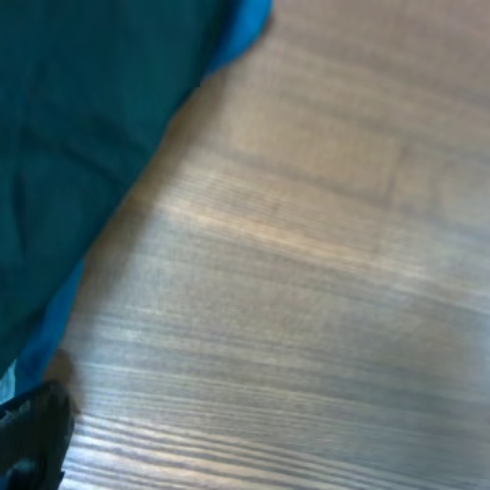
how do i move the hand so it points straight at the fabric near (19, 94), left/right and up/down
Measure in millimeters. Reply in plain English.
Roughly 128 millimetres left and 45 millimetres up.

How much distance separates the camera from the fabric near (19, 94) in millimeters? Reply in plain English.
I'd estimate 209 millimetres.

